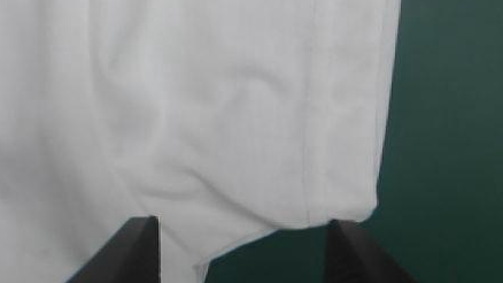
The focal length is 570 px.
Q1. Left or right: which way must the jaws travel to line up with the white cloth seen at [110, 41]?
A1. Left, no doubt.

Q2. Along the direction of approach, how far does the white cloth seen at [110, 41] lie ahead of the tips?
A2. 7.9 cm.

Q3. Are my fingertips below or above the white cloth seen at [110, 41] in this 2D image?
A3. In the 2D image, the fingertips are below the white cloth seen at [110, 41].

